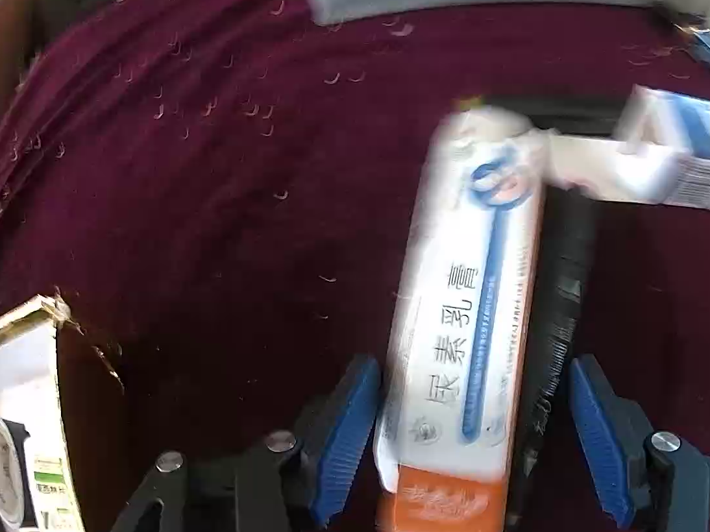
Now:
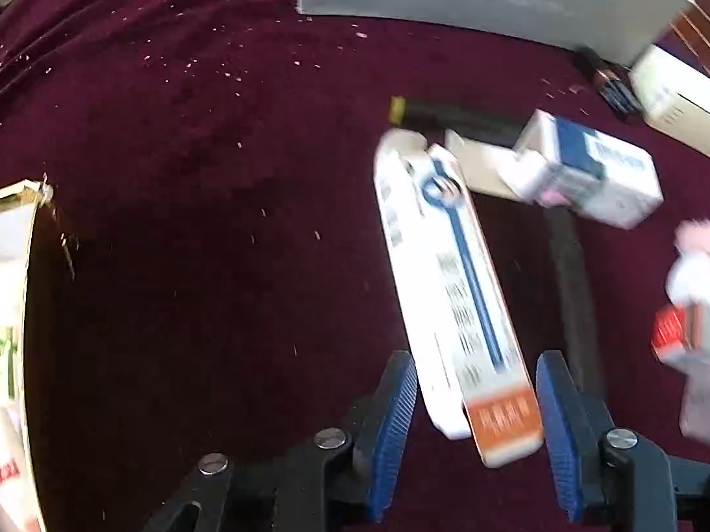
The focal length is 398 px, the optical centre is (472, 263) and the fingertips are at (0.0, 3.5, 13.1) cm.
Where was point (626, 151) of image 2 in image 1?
out of view
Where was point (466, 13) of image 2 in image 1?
out of view
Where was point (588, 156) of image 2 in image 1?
out of view
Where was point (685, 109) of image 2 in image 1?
out of view
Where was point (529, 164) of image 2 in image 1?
[649, 158]
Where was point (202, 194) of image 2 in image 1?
[251, 266]
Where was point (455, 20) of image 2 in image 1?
out of view
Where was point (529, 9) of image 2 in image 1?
out of view
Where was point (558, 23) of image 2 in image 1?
out of view
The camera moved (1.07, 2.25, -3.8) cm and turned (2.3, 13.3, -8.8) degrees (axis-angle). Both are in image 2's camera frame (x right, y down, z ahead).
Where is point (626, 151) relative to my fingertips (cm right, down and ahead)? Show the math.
Same point in image 1: out of view, so can't triangulate
Depth ≈ 20.2 cm
Right of the camera ≈ 8.5 cm
Down from the camera ≈ -6.2 cm
Offset = (right, down, depth) - fingertips = (8.5, -6.2, 20.2) - (0.0, 3.5, 13.1) = (8.5, -9.7, 7.1) cm
Between the fingers? no
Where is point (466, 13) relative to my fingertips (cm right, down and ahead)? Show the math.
Same point in image 1: out of view, so can't triangulate
Depth ≈ 23.7 cm
Right of the camera ≈ -0.4 cm
Down from the camera ≈ -17.3 cm
Offset = (right, down, depth) - fingertips = (-0.4, -17.3, 23.7) - (0.0, 3.5, 13.1) = (-0.4, -20.8, 10.6) cm
Between the fingers? no
